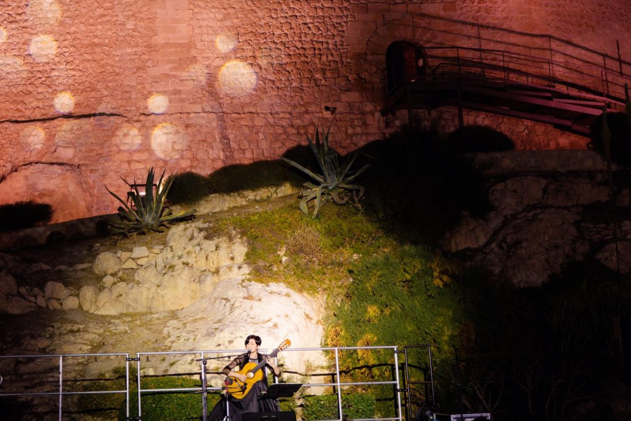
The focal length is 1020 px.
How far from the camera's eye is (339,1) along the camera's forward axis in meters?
16.2

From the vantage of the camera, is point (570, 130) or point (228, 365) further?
point (570, 130)

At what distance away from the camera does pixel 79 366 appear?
987 cm

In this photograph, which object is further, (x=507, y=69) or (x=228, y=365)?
(x=507, y=69)

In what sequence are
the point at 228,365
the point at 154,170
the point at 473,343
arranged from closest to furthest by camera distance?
the point at 228,365
the point at 473,343
the point at 154,170

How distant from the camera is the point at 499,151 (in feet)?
45.2

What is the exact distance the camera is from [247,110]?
15.6m

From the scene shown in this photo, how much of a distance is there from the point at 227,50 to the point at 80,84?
2367 millimetres

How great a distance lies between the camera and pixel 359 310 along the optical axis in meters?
10.7

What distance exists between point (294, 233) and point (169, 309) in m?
1.68

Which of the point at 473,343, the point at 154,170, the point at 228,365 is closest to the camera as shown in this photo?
the point at 228,365

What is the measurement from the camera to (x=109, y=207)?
1471cm

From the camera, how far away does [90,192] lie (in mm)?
14782

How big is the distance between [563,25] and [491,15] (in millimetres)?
1250

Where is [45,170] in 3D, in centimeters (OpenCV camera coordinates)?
(-397, -57, 1468)

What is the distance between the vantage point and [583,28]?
17.1 meters

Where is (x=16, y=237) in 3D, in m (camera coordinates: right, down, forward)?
(-3.70, 0.35, 12.37)

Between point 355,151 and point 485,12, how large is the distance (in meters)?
4.43

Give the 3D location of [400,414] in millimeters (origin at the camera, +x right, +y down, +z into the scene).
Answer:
(676, 1661, 8683)

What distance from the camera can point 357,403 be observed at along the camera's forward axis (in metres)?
9.14

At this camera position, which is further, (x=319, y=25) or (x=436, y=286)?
(x=319, y=25)

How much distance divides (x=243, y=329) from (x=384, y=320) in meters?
1.44

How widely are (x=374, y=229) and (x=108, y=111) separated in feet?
17.7
